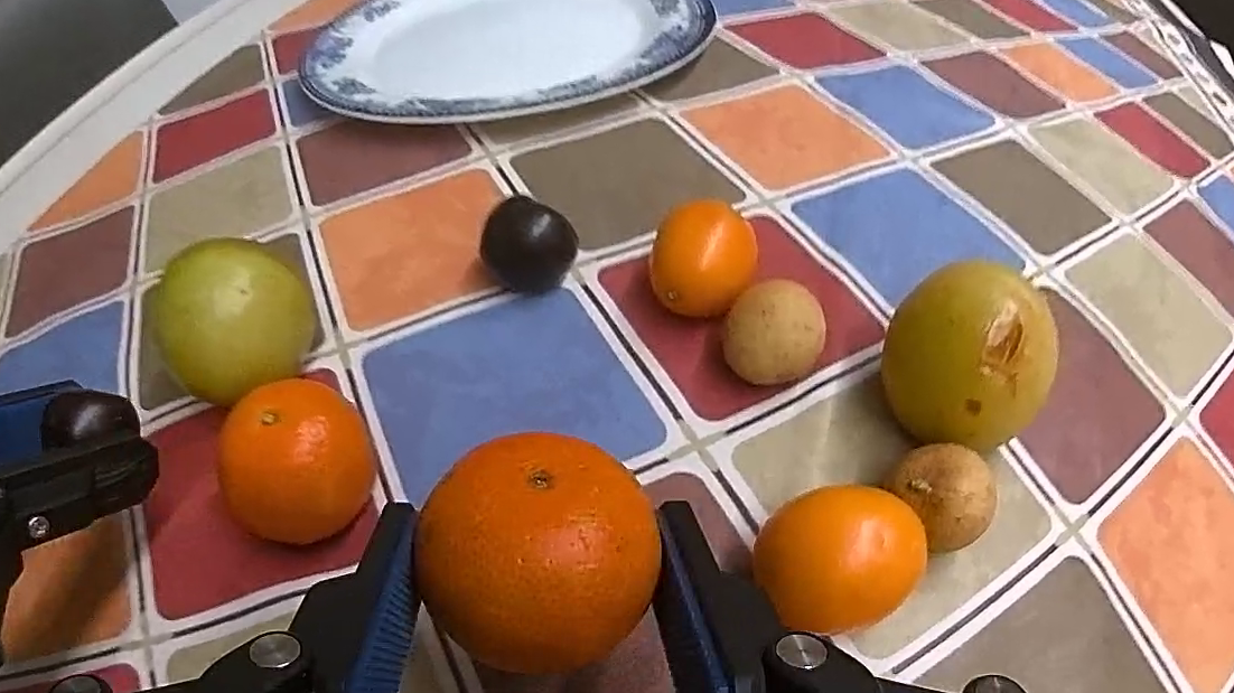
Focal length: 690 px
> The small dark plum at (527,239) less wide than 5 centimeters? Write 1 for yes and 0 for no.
1
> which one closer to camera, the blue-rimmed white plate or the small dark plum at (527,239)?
Pretty sure it's the small dark plum.
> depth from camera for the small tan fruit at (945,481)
The depth is 12.8 centimeters.
